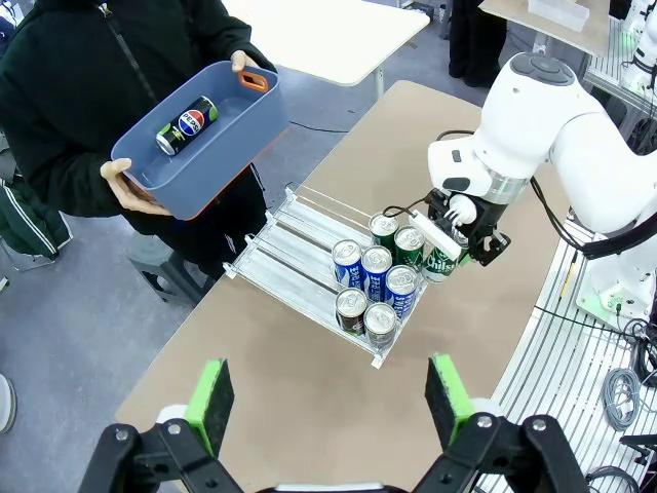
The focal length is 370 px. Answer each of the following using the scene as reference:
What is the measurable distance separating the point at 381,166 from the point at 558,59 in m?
2.744

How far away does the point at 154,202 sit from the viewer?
554mm

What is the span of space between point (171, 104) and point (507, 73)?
0.557m

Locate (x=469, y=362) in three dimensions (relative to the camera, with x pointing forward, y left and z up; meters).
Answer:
(0.637, -0.261, -0.213)

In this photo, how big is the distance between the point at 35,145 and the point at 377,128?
81.0cm

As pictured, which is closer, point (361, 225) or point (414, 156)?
point (361, 225)

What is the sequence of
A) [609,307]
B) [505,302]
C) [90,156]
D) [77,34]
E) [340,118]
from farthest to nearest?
[340,118] > [609,307] > [505,302] > [90,156] > [77,34]

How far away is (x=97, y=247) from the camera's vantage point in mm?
2003

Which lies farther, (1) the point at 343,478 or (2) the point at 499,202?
(1) the point at 343,478

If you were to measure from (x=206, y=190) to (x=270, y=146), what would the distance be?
5.851 ft

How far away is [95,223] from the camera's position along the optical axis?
2107 millimetres

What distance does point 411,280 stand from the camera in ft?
1.898

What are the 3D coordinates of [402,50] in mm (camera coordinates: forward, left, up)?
(2590, -572, 1556)

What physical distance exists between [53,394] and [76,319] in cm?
47.1

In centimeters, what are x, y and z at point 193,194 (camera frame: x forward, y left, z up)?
(55.0, 21.5, 8.4)

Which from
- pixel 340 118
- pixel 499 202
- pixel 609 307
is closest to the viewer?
pixel 499 202

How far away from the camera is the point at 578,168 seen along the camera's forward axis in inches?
12.33

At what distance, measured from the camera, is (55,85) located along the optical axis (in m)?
0.466

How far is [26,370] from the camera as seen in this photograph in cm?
161.9

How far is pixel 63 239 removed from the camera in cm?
196.5

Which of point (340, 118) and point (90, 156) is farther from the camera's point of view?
point (340, 118)

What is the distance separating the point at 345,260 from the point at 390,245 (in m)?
0.088

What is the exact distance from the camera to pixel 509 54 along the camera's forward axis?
97.72 inches
